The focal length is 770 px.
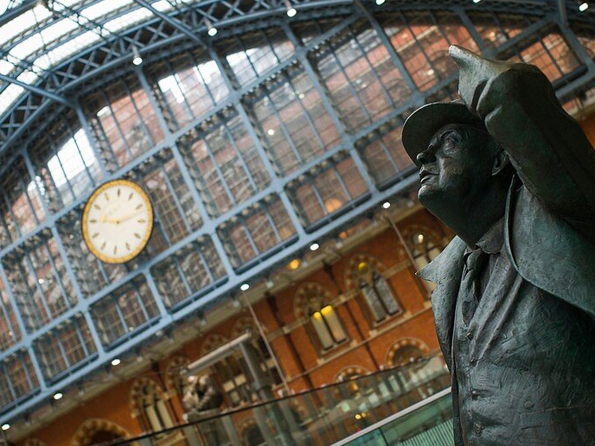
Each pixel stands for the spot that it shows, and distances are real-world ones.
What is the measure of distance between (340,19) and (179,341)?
37.9 feet

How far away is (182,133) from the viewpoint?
24279mm

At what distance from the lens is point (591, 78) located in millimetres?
19649

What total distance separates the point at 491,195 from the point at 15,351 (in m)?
25.8

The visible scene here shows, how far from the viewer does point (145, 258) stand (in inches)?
947

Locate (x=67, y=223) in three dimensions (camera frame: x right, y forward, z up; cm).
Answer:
(-775, 2582, -1)

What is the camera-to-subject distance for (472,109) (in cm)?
234

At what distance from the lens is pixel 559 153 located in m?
2.21

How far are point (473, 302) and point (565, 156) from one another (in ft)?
1.94

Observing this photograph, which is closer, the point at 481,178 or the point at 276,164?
the point at 481,178

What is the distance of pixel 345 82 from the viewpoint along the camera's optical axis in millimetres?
22799

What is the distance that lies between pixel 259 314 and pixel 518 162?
22.9 m

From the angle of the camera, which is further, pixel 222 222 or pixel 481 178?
pixel 222 222

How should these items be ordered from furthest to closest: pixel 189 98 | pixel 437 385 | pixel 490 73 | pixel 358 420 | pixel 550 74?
1. pixel 189 98
2. pixel 550 74
3. pixel 437 385
4. pixel 358 420
5. pixel 490 73

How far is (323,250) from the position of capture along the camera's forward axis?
22.6 m

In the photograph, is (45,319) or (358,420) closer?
(358,420)

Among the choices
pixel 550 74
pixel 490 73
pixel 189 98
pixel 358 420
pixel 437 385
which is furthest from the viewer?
pixel 189 98

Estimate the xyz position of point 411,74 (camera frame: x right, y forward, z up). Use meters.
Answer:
(3.24, 21.95, 4.23)

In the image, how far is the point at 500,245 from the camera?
2490mm

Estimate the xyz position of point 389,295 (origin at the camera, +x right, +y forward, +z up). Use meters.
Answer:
(2.80, 23.51, -2.20)

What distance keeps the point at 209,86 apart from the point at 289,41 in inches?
117

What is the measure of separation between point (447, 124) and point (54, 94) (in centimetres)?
2446

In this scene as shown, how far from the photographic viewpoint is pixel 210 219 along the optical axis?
76.7ft
